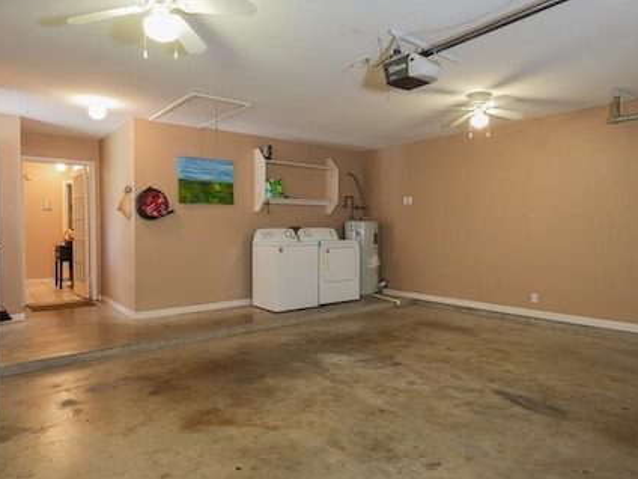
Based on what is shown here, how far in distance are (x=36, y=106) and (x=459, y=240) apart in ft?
17.6

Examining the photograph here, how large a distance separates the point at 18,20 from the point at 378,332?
13.5 feet

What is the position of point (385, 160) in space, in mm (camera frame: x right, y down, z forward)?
(1143, -1313, 7052)

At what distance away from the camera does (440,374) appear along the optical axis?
348cm

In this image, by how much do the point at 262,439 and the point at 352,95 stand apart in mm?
3231

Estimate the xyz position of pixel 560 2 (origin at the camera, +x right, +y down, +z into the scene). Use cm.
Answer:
(139, -136, 234)

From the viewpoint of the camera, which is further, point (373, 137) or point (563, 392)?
point (373, 137)

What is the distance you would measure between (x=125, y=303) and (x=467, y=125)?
498 cm

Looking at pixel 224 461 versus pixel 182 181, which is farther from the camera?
pixel 182 181

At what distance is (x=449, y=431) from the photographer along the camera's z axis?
252 centimetres

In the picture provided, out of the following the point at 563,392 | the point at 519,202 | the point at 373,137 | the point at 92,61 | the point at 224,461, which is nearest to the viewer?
the point at 224,461

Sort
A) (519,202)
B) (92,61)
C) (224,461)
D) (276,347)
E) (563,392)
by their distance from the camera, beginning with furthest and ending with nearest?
(519,202) > (276,347) > (92,61) > (563,392) > (224,461)

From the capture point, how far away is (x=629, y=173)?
4288 millimetres

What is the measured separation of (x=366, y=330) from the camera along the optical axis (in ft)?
16.4

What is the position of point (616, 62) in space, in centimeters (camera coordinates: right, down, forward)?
(243, -144, 329)

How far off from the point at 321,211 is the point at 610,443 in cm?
519

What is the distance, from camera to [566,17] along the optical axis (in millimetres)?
2584

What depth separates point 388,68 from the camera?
3.03 meters

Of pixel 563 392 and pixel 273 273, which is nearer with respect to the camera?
pixel 563 392

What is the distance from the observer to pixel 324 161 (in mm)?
6956

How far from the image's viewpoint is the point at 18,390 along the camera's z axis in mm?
3383

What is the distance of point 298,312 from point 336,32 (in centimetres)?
362

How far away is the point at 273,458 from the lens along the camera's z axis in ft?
7.54
